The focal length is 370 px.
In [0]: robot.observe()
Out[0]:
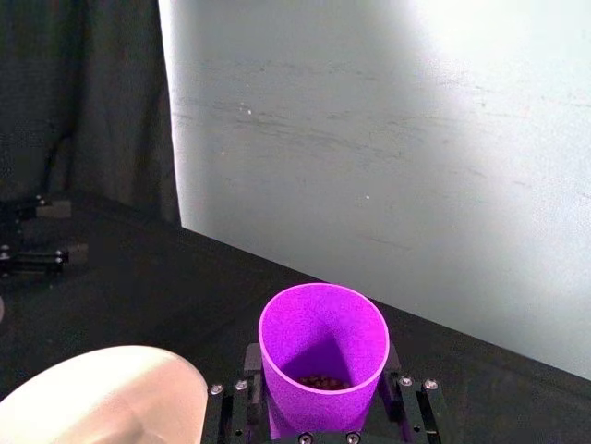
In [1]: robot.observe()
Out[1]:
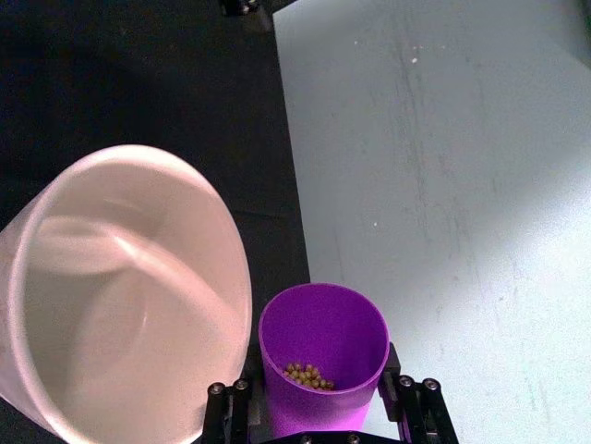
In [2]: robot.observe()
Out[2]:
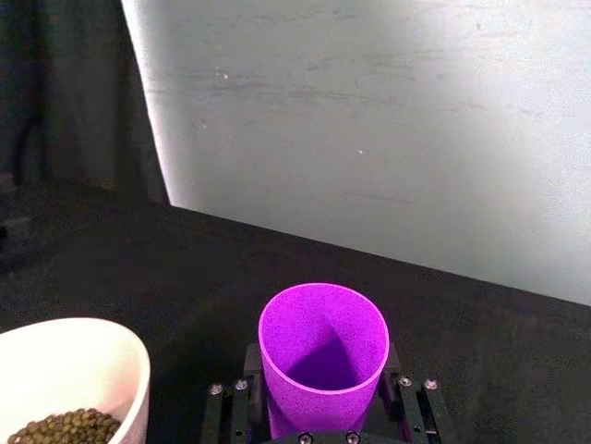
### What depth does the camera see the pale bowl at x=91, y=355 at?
about 22.8 centimeters

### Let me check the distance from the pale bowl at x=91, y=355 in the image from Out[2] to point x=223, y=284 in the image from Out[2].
about 17.5 centimeters

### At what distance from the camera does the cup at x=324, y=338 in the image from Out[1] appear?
about 17.0 centimeters

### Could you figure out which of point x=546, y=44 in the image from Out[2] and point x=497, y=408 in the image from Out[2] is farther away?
point x=546, y=44 in the image from Out[2]

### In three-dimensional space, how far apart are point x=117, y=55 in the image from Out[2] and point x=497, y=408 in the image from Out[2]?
about 90.8 centimeters

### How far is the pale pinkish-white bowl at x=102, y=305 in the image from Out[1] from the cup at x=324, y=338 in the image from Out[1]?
about 12.9 centimeters

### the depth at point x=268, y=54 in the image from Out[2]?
about 72.4 centimeters

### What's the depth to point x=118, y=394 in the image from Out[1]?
about 17.9 centimeters

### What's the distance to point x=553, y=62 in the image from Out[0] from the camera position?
about 54.2 centimeters

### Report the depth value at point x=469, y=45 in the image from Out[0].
about 59.2 centimeters

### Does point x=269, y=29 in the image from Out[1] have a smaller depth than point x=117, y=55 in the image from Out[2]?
yes

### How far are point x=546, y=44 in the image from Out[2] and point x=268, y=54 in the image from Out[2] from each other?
about 46.8 centimeters

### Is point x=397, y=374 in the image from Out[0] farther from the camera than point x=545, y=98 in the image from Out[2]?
no

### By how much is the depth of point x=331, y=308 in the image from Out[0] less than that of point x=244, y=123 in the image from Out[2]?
65.6 centimeters

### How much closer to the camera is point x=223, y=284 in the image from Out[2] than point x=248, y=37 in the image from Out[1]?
7.0 centimeters

